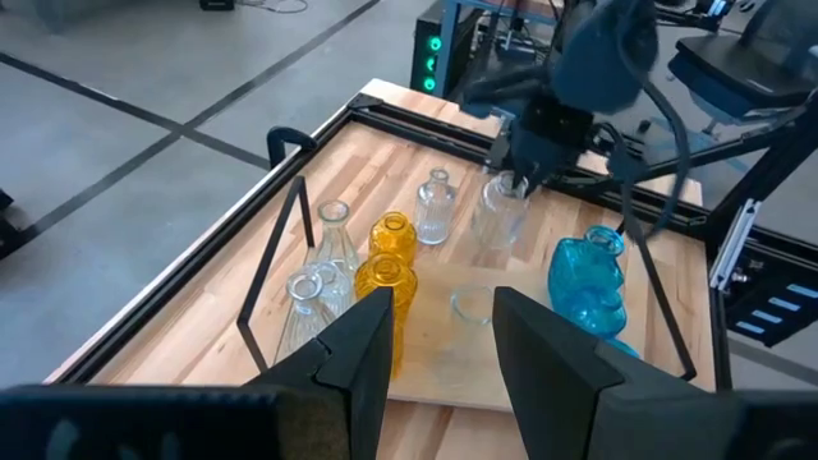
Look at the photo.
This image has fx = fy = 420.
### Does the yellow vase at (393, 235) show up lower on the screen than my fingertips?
no

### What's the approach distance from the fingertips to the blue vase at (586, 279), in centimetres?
35.0 cm

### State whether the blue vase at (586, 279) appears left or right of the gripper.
right

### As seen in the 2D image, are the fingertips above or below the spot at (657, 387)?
above

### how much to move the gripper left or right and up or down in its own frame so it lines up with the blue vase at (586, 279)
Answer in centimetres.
right 19.7 cm, then down 16.5 cm

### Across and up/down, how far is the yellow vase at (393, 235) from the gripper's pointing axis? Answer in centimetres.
left 3.4 cm, then down 12.1 cm

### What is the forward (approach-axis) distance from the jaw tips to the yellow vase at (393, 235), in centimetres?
38.1 cm

